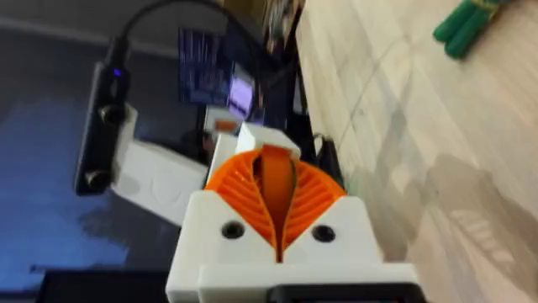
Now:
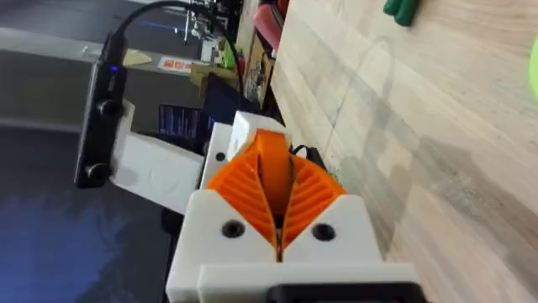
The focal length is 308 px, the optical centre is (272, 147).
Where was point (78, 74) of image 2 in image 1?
out of view
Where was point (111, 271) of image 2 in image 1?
hidden
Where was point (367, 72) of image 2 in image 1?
[401, 83]
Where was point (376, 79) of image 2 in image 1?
[408, 97]
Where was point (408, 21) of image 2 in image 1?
[461, 53]
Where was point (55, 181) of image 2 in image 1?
[83, 85]
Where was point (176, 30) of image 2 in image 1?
out of view
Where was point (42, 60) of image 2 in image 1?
out of view
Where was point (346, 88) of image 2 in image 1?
[375, 87]
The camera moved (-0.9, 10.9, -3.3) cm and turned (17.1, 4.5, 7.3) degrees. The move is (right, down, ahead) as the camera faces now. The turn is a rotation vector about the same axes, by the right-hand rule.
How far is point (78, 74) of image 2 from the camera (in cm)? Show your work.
Same point in image 1: out of view, so can't triangulate
Depth ≈ 170.1 cm
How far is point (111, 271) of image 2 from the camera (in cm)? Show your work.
Same point in image 1: hidden, so can't triangulate
Depth ≈ 139.1 cm
